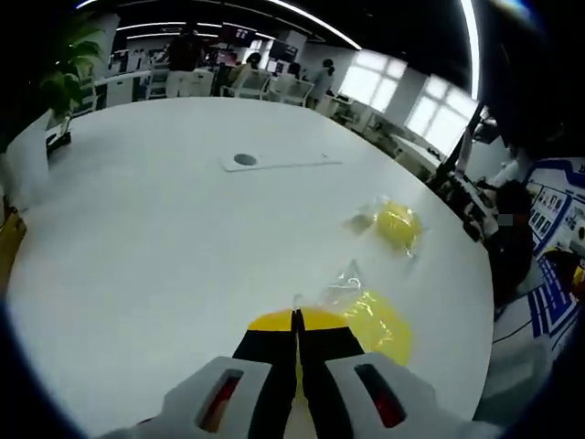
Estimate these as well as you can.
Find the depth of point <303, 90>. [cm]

255.7 cm

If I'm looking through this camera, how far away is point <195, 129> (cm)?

36.8 cm

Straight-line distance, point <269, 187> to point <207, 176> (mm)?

95 mm

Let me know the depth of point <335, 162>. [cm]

45.5 cm

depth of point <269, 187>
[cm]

28.6 cm

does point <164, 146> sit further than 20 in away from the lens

no

